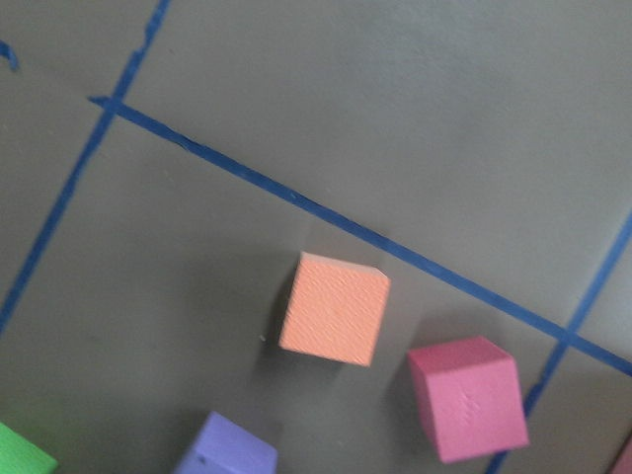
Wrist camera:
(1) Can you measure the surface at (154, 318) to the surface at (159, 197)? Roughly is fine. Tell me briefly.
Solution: Straight line: 4 inches.
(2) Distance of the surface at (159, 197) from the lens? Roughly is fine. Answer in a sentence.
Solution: Its depth is about 14 inches.
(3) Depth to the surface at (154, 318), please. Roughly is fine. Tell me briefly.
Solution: Somewhere near 14 inches.
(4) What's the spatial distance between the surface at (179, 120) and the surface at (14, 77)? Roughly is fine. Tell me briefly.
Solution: Approximately 5 inches.
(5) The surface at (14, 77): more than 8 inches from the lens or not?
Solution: yes
